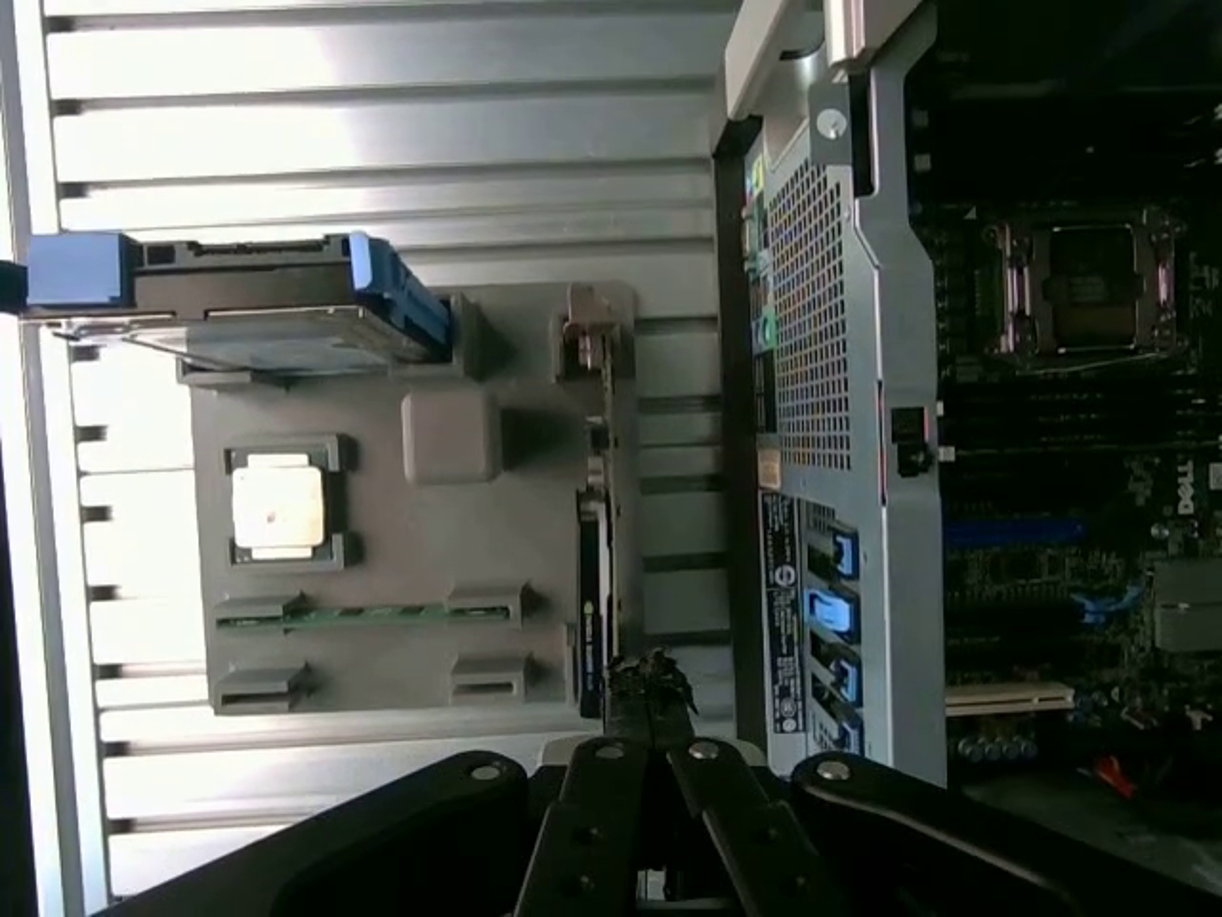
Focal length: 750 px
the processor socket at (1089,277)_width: 3.4 inches
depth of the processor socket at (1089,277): 14.2 inches
